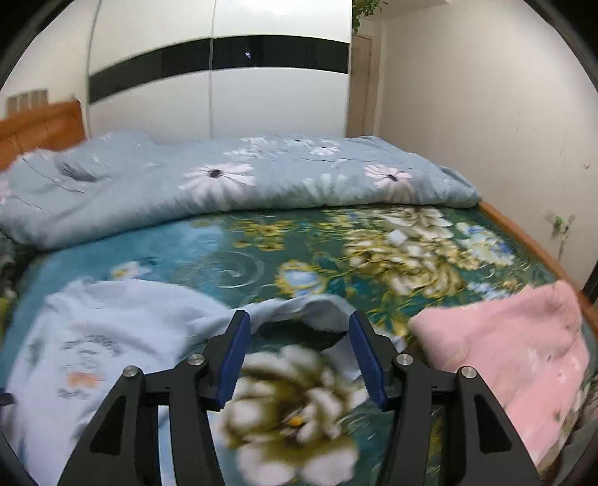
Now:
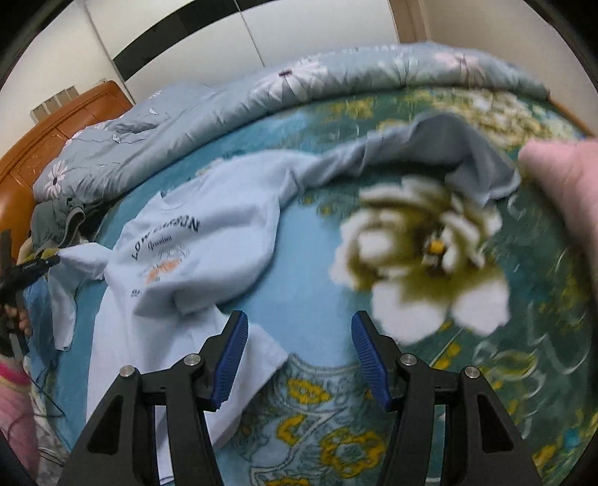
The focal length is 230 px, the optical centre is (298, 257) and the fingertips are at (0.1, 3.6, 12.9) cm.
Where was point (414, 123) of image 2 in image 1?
[304, 302]
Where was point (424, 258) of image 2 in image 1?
[282, 431]
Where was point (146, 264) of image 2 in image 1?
[68, 362]
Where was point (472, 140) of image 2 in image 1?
[350, 326]
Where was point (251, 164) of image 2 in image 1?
[159, 295]
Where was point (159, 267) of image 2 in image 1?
[80, 376]
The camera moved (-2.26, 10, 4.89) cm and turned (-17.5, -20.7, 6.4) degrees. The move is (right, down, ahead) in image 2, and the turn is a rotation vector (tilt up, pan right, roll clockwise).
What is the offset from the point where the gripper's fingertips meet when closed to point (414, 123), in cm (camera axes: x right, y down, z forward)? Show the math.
Same point in image 1: (304, 302)
Lens distortion: too large to triangulate
Estimated depth ≈ 16.8 cm
Right of the camera ≈ 10.8 cm
Down from the camera ≈ -12.5 cm
Offset = (right, down, depth) − fingertips = (10.8, -12.5, 16.8) − (0.1, 3.6, 12.9) = (10.7, -16.1, 3.9) cm
If I closed now, would that point be between the fingertips? no
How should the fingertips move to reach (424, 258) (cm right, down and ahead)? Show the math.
Same point in image 1: (282, 431)
Lens distortion: too large to triangulate
Estimated depth ≈ 15.2 cm
Right of the camera ≈ 9.3 cm
Down from the camera ≈ 0.1 cm
Offset = (right, down, depth) − fingertips = (9.3, 0.1, 15.2) − (0.1, 3.6, 12.9) = (9.2, -3.5, 2.3) cm
If I closed now, would that point be between the fingertips? no
